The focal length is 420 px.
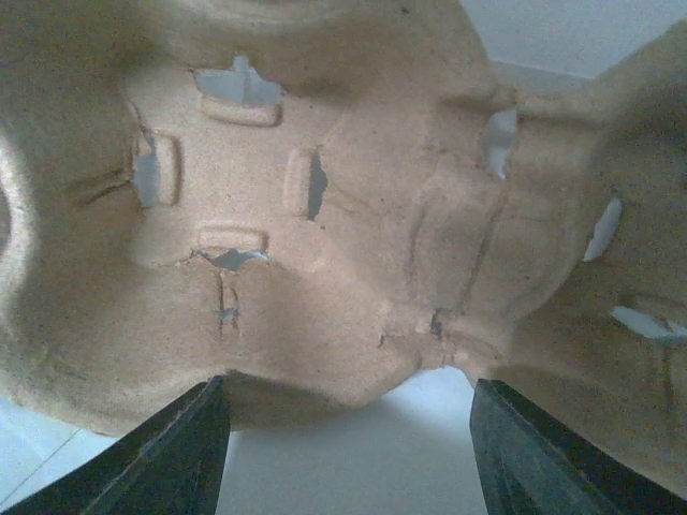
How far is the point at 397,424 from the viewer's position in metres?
0.125

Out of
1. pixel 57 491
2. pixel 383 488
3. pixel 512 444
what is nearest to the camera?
pixel 57 491

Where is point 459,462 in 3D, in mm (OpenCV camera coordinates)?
(35, 58, 119)

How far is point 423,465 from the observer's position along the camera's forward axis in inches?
4.72

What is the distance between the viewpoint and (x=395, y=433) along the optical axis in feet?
0.407

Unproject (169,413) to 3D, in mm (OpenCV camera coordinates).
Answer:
(-32, 29, 78)

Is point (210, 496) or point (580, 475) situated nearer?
point (580, 475)

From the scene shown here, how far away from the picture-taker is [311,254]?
4.75 inches

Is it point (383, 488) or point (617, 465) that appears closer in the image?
point (617, 465)

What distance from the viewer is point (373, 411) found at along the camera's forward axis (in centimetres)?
12.8

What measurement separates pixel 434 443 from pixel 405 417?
0.035 ft

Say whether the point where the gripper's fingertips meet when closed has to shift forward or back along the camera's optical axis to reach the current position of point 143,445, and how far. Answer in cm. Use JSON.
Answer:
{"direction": "back", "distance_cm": 2.8}

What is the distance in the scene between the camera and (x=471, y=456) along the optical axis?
0.392ft

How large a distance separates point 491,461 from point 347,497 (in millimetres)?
47

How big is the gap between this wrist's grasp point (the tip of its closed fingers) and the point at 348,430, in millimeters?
36

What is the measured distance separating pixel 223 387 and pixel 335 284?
0.131 feet

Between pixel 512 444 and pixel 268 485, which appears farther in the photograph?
pixel 268 485

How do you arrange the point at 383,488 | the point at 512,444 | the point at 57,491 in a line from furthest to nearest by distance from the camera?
the point at 383,488 > the point at 512,444 > the point at 57,491

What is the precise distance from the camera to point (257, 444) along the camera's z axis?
0.417 feet

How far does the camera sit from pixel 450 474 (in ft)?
0.387

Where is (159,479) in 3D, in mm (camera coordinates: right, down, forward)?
(-30, 37, 71)

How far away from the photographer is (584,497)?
0.058 m

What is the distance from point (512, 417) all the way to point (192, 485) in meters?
0.065

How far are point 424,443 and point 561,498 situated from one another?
6.1 cm

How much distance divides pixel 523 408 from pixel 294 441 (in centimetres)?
7.3

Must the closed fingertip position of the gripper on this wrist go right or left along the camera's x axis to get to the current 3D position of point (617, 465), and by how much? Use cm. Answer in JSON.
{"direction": "right", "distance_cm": 3.7}

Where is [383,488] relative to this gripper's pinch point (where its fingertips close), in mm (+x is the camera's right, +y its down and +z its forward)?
(10, 32, 23)
